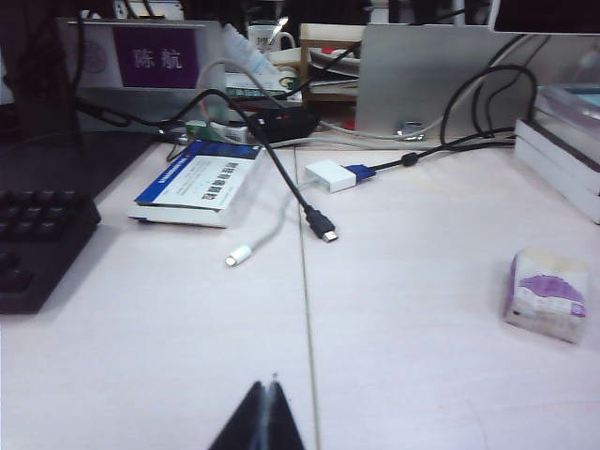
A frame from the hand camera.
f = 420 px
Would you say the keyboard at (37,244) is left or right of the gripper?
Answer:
From what I can see, left.
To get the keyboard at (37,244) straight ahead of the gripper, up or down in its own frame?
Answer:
In gripper coordinates, the vertical direction toward the keyboard at (37,244) is down.
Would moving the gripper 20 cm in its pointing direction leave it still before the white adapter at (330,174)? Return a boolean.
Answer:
true
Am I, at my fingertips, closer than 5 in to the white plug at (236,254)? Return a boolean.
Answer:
false
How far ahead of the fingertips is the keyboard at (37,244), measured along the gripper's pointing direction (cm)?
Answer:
That'd be 22.8 cm.
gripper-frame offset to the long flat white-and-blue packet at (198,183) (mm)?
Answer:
The gripper should go 114 mm to the left, 105 mm down and 364 mm forward.
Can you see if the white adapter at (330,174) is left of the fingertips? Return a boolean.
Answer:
false
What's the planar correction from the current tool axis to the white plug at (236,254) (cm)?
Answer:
To line the gripper up with the white plug at (236,254) in its own frame, it should move 5.7 cm to the left and 12.7 cm down.
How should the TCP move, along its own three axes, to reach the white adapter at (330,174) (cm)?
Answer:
Measured from the fingertips in the tool frame, the white adapter at (330,174) lies 3.2 cm to the right, 11.6 cm down and 41.7 cm forward.
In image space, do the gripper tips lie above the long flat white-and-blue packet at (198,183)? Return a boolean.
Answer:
False.
